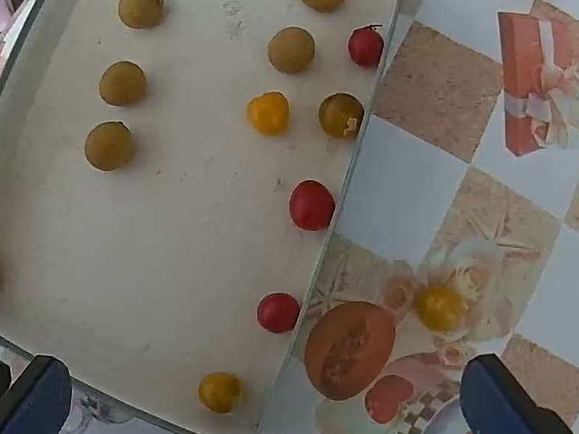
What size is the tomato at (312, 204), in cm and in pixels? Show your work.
Physical span ≈ 2.4 cm
Edges: (312, 180), (312, 230)
Span in pixels = 230 - 180 = 50 px
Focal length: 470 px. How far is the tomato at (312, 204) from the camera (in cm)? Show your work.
Depth = focal length × physical span / span in pixels = 470 × 2.4 / 50 = 22.6 cm
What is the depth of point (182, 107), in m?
0.253
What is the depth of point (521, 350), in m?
0.215
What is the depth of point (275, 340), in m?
0.234
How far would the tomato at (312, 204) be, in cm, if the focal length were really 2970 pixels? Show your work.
Depth = focal length × physical span / span in pixels = 2970 × 2.4 / 50 = 142.6 cm
